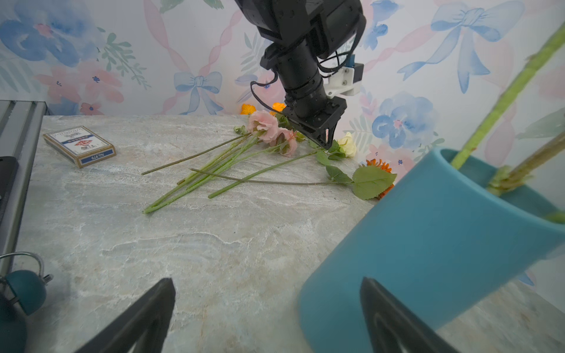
Q: lateral offset of the blue vase from the end effector's fingertips. Measure in cm.
9.9cm to the right

What's the remaining forward stroke to the blue vase, in cm?
2.3cm

The card pack, left of the hand or right of it?
left

